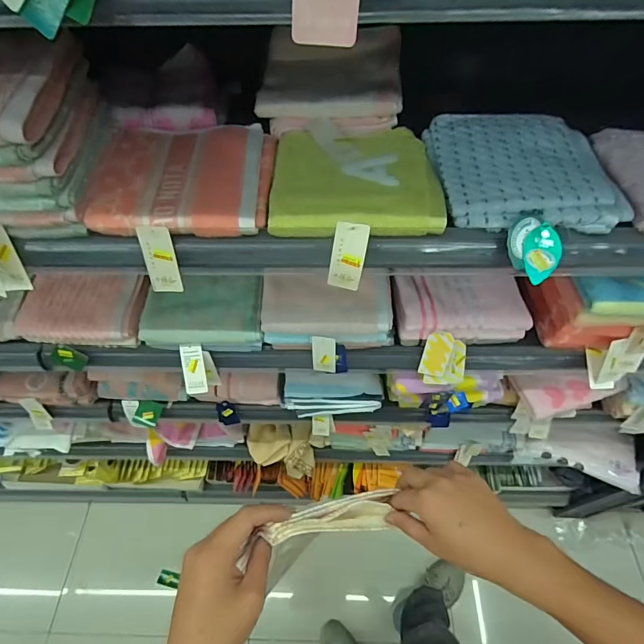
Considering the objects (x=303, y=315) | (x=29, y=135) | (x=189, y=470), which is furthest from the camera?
(x=189, y=470)

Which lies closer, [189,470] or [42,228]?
[42,228]

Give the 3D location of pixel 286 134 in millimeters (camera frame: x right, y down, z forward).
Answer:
(-45, -237, 505)

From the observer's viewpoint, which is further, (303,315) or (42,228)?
(303,315)

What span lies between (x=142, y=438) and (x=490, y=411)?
0.917 m

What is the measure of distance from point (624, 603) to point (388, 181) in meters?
0.429

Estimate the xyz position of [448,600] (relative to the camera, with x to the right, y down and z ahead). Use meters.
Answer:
(0.394, 0.872, 1.247)

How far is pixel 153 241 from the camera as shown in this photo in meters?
0.429

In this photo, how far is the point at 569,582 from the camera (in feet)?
1.057

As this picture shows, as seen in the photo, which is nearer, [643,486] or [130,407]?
[130,407]

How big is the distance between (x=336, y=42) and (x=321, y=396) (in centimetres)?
63.5

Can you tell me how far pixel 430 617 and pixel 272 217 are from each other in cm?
117.0

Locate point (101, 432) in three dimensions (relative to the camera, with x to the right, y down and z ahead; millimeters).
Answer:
(-599, 301, 1082)

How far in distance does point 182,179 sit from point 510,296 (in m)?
0.476

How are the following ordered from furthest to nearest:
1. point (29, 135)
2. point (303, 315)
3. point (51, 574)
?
point (51, 574), point (303, 315), point (29, 135)

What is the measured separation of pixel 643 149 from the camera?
458 mm

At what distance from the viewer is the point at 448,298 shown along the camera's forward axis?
585 millimetres

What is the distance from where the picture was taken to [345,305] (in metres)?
0.590

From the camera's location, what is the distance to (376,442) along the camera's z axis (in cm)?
102.1

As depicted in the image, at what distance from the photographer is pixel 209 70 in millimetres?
584

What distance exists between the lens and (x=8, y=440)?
109.6 cm

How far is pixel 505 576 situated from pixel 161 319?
0.536m

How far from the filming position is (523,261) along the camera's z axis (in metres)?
0.405
